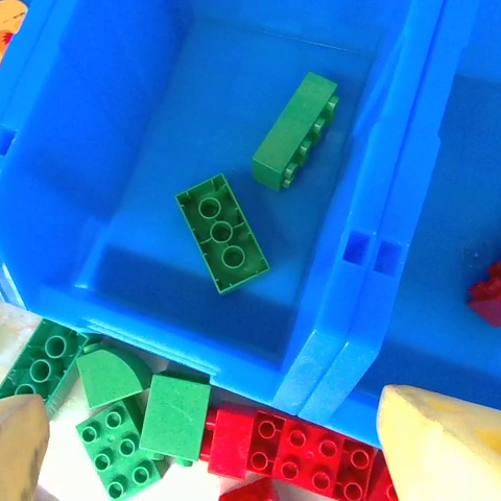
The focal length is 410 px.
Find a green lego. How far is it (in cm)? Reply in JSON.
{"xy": [307, 115], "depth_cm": 23.1}
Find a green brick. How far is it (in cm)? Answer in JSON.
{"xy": [176, 409], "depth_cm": 21.2}
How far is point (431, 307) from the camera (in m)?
0.232
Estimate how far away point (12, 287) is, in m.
0.195
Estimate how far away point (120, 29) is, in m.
0.207
